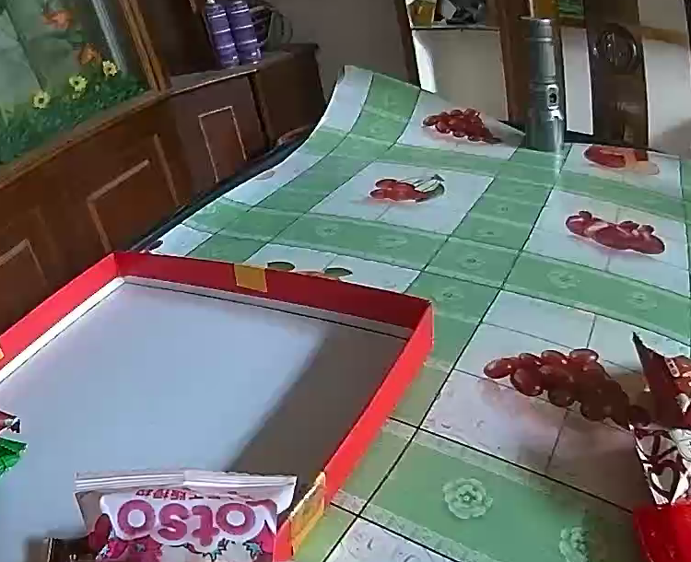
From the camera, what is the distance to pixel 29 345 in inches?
14.07

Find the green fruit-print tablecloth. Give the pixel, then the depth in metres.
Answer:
(514, 527), 0.219 metres

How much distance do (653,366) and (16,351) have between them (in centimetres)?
39.6

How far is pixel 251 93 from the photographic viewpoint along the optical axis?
1.52 meters

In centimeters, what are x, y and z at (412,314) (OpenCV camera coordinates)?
(3.7, 1.7, 31.1)

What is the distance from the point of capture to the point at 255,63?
5.060 feet

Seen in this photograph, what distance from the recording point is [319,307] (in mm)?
347

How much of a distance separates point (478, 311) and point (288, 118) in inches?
56.01

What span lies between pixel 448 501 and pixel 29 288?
1092 millimetres

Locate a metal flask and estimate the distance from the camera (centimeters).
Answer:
(544,85), 58.6 centimeters

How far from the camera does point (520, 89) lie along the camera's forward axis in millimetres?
1434

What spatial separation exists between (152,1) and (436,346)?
1550 millimetres

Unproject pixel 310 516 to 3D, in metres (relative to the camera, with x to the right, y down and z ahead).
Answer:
(-0.012, 0.093, 0.213)

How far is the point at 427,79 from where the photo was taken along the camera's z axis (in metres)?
1.53

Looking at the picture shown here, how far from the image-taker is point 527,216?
0.47 meters

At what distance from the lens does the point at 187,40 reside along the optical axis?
1.56 metres

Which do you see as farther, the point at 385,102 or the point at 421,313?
the point at 385,102

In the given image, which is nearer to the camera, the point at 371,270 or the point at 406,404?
the point at 406,404

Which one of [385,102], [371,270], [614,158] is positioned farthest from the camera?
[385,102]
